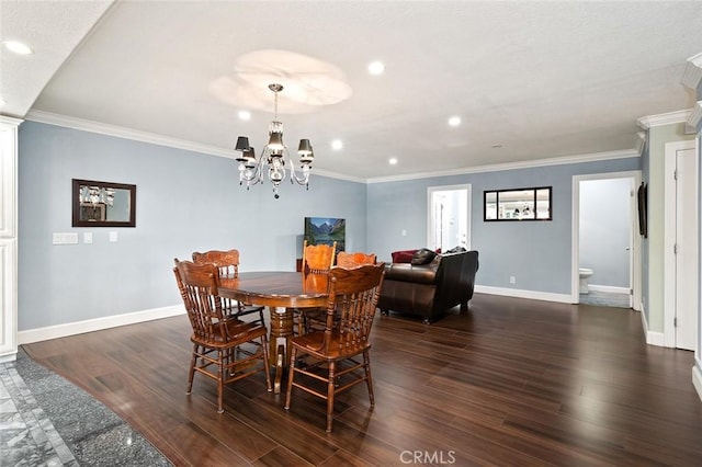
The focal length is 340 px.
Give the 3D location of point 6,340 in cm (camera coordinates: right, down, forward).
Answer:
(-317, 98, 317)

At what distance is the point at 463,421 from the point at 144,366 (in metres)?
2.68

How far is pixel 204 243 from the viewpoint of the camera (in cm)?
521

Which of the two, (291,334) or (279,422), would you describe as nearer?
(279,422)

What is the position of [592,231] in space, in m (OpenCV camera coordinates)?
(5.22, -0.04, 7.45)

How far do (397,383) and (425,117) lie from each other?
2745 millimetres

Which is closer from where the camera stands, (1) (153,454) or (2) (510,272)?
(1) (153,454)

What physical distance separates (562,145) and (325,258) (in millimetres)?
3868

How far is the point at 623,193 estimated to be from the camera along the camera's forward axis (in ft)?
23.4

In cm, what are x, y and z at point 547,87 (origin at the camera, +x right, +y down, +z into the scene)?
(171, -127, 299)

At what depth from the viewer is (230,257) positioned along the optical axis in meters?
3.87

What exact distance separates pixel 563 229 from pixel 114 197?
681cm

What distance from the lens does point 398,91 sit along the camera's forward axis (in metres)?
3.09

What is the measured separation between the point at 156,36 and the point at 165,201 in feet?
9.83

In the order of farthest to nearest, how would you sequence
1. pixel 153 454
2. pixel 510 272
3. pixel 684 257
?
pixel 510 272
pixel 684 257
pixel 153 454

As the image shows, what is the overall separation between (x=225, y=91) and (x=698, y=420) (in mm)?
4288

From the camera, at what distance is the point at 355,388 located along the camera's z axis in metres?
2.67

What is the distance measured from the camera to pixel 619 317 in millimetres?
4926

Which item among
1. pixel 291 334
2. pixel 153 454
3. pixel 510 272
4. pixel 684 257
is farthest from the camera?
pixel 510 272

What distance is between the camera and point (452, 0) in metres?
1.85

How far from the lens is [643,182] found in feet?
14.8

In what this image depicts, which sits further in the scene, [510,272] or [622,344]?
[510,272]

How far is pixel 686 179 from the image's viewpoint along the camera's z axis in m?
3.49
